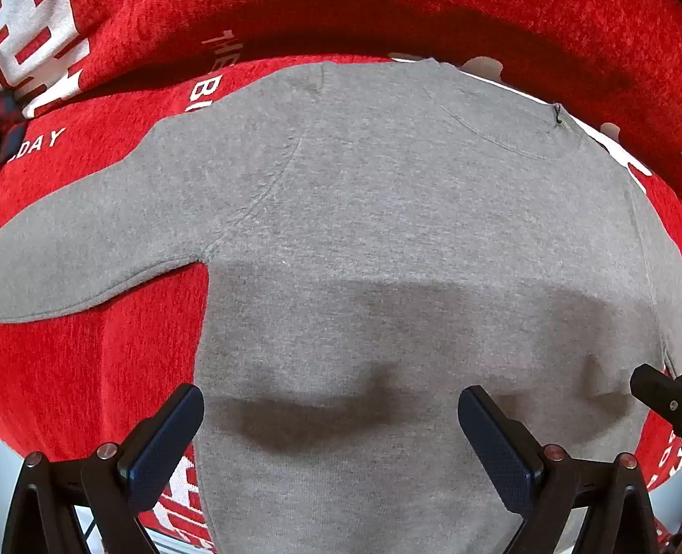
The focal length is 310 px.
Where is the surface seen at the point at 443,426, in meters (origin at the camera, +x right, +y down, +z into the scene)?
(0.065, 0.092, 0.167)

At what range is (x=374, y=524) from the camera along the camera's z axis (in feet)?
0.512

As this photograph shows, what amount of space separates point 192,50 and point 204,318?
0.883 feet

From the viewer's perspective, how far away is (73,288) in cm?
19.2

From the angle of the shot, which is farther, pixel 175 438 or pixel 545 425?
pixel 545 425

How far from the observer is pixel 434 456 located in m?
0.164

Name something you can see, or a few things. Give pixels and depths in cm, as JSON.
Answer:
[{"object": "grey sweater", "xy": [376, 238], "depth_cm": 19.0}, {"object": "red blanket", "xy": [79, 366], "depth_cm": 19.2}]

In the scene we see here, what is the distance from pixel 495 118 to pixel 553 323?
6.96 inches

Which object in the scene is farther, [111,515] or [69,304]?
[69,304]

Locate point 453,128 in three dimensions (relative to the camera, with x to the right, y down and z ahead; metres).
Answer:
(0.090, -0.120, 0.213)

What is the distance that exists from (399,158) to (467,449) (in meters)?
0.204

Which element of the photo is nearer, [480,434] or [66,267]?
[480,434]

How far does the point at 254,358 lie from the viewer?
17.2 centimetres

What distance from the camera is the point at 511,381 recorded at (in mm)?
175

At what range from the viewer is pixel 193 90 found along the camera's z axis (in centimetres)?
24.1

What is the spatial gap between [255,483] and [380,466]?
82 mm

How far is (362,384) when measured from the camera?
171mm

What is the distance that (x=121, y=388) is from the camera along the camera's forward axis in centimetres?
18.8
